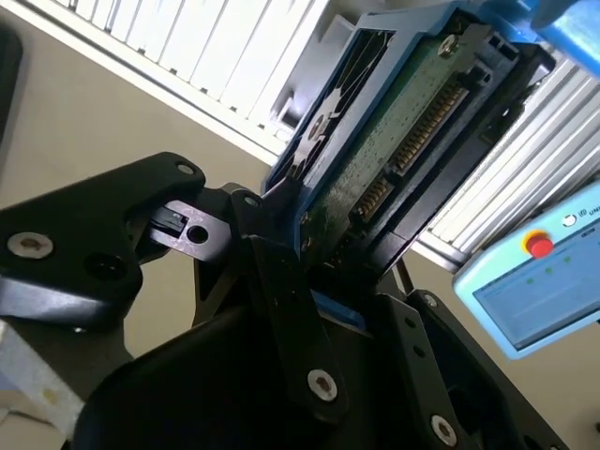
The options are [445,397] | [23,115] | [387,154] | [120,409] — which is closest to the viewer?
[120,409]

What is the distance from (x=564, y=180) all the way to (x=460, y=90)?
49.8cm

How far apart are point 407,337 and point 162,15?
45.8cm

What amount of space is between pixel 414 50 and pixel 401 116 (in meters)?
0.026

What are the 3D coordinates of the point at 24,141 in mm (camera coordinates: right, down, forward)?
(-1007, -302, 1351)

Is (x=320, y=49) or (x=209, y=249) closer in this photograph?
(x=209, y=249)

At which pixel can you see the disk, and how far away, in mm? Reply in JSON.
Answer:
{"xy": [403, 121], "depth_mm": 105}

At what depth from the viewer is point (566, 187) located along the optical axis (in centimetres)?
48.7

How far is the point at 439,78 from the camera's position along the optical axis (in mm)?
97

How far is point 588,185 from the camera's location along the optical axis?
1.551ft

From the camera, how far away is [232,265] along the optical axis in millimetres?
98

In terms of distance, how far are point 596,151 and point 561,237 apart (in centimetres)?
11.7

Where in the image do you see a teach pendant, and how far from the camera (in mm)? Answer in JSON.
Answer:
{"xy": [535, 282], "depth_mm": 530}

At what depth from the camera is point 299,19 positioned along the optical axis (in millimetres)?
412

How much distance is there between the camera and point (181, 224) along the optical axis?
0.343 ft

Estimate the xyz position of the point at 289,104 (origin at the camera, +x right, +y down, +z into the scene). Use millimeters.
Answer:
(-11, -145, 453)

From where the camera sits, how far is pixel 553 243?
0.493 m

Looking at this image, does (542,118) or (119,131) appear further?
(119,131)

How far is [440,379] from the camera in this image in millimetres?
85
